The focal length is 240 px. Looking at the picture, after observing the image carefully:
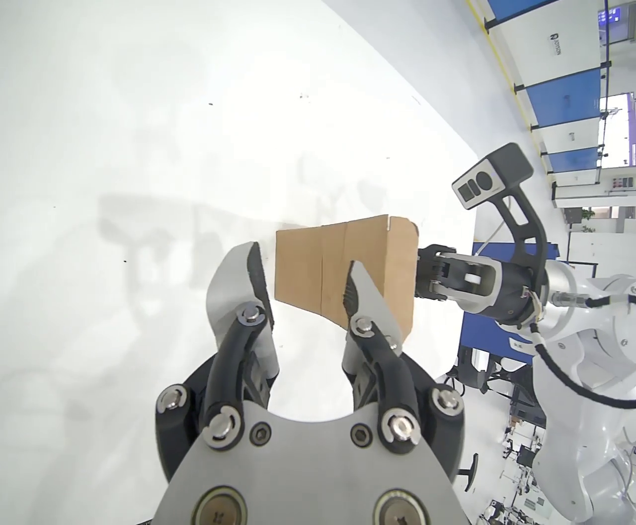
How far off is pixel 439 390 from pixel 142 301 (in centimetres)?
21.7

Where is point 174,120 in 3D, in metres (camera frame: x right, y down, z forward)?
(-0.113, -0.124, 0.192)

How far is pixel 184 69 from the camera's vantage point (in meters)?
0.191

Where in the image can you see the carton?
(342, 264)

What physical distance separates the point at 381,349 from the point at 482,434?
496.6 cm

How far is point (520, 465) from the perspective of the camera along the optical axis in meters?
4.308

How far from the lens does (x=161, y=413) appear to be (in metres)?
0.065

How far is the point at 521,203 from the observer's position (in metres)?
0.199

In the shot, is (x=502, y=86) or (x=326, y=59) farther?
(x=502, y=86)

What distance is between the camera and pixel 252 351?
81 millimetres

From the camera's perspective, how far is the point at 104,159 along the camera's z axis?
16.6 cm

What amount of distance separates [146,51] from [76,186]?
0.120 meters

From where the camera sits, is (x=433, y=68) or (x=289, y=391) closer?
(x=289, y=391)

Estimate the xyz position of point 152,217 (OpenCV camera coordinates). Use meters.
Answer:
(-0.129, -0.043, 0.190)

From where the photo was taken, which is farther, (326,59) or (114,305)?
(326,59)

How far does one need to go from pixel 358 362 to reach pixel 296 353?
23.5 cm

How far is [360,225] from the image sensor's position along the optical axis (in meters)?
0.169

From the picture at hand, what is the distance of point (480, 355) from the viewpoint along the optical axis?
6.963 feet
